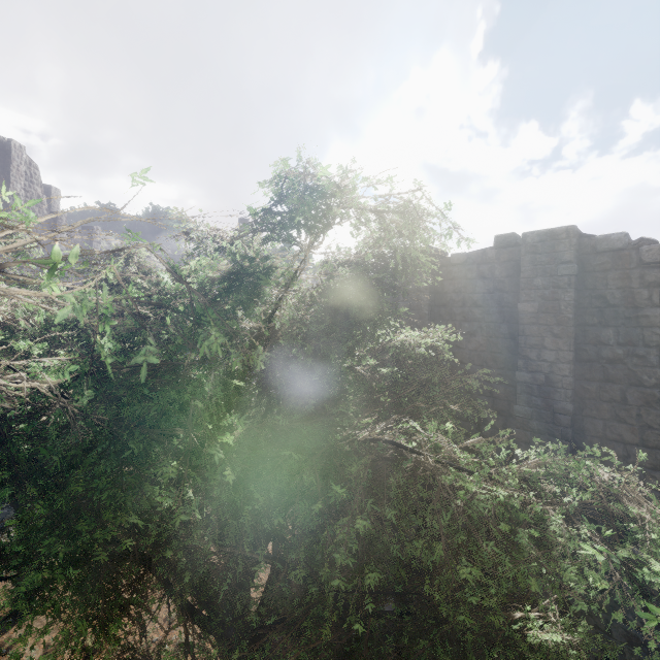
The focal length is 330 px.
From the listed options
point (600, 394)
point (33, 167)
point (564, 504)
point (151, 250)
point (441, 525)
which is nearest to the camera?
point (151, 250)

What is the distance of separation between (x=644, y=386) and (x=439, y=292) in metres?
6.01

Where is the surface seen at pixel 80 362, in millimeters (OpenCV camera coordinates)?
(-1638, 214, 2170)

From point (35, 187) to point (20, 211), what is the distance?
11.2ft

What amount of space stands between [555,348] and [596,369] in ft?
3.44

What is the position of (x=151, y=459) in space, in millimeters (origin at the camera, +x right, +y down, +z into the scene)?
(-1578, 1141, 2910)

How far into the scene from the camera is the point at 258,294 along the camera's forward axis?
360cm

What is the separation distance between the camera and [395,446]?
12.5ft

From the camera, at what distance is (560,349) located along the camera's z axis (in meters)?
8.79

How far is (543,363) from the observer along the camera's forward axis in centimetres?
906

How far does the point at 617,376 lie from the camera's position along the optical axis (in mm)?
8227

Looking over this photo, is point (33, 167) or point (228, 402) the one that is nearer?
point (228, 402)

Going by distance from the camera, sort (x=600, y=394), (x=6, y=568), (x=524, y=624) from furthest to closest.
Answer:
1. (x=600, y=394)
2. (x=6, y=568)
3. (x=524, y=624)

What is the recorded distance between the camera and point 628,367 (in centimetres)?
808

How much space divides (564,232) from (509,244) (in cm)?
152

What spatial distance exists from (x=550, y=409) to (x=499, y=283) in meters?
3.97

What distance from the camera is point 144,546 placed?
4.27 metres

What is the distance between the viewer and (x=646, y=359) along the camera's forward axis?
25.8ft

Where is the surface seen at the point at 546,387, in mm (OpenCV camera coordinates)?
(5892, 1561, 9000)

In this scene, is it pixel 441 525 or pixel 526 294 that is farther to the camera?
pixel 526 294

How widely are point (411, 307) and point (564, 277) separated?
4.79m

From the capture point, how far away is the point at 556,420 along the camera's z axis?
879 cm

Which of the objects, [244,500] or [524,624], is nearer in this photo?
[244,500]
